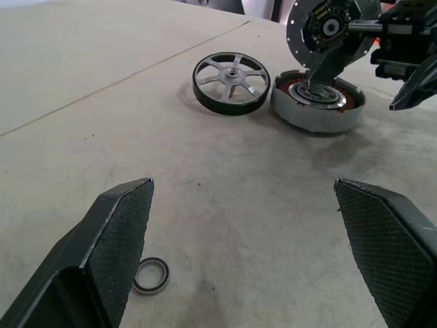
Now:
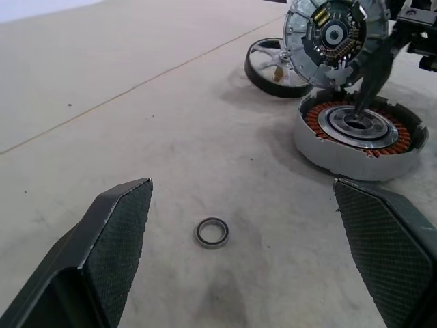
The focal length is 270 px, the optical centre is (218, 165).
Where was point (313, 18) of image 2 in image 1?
moved
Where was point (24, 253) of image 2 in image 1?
out of view
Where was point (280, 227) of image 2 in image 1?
[227, 265]
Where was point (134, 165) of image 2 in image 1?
[66, 195]
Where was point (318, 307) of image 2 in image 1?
out of view
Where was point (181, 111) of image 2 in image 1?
[126, 130]
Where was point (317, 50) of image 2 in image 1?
moved
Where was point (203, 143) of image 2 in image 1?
[147, 167]
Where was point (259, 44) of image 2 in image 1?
[211, 58]
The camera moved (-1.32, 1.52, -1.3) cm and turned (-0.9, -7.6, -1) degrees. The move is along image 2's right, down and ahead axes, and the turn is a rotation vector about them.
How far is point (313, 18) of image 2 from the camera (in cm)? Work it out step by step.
Same point in image 1: it moved, so can't triangulate
Estimated depth ≈ 20.7 cm
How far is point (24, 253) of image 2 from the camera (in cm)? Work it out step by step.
Same point in image 1: out of view, so can't triangulate
Estimated depth ≈ 14.3 cm
